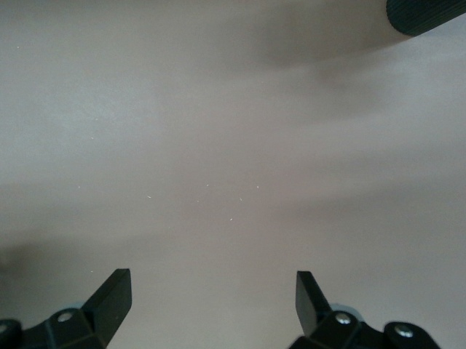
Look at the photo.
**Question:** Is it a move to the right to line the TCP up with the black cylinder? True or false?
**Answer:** True

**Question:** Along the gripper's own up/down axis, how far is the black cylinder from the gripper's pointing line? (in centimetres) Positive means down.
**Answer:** -25.4

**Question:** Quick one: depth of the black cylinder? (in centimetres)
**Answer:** 39.4

